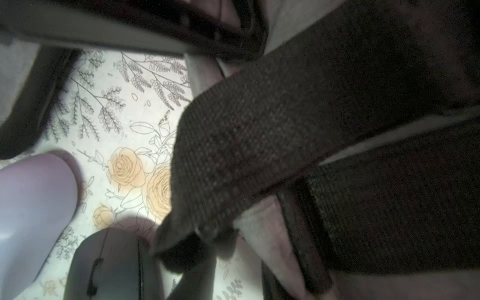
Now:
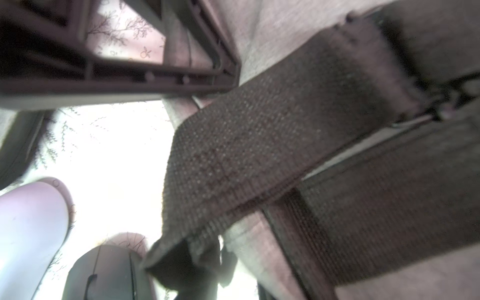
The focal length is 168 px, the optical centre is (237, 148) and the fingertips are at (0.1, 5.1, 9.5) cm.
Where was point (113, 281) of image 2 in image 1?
[119, 267]
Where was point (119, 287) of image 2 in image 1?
[125, 275]
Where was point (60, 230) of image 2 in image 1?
[69, 206]
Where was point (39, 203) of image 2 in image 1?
[49, 176]
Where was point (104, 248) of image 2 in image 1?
[112, 232]
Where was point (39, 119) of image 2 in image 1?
[51, 86]
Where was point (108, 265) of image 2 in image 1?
[116, 251]
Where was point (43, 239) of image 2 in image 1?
[51, 214]
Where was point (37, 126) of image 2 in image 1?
[49, 93]
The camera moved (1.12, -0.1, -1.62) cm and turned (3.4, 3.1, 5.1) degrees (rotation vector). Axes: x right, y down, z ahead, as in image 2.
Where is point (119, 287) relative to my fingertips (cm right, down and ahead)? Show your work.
Match in image 1: (125, 275)
Lens distortion: small
Corrected for the turn = (125, 275) rotated by (-3.4, -3.1, -5.1) degrees = (119, 308)
Parallax in y = 308 - 287 = 21 px
Pixels from centre = 308 - 148 = 160 px
Depth = (focal length * move down - pixels from centre * move ahead) / parallax = (168 * (-0.1) - 160 * (-1.62)) / 21 = (-16.8 - (-259.2)) / 21 = 242.4 / 21 = 11.5 cm
Right of the camera ≈ -8.1 cm
Down from the camera ≈ 8.9 cm
From the fingertips = (right, down, depth) - fingertips = (-8.1, 8.9, 11.5) - (0.1, 5.1, 9.5) = (-8.2, 3.8, 2.0) cm
Between the fingers? no
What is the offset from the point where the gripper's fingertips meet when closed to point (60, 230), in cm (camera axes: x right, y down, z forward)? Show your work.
Match in image 1: (69, 206)
Lens distortion: small
Corrected for the turn = (69, 206) rotated by (-3.4, -3.1, -5.1) degrees = (52, 238)
Parallax in x = 52 - 60 = -8 px, too small to triangulate
Depth ≈ 13.2 cm
Right of the camera ≈ -13.9 cm
Down from the camera ≈ 6.0 cm
From the fingertips = (right, down, depth) - fingertips = (-13.9, 6.0, 13.2) - (0.1, 5.1, 9.5) = (-14.0, 0.9, 3.7) cm
Between the fingers? no
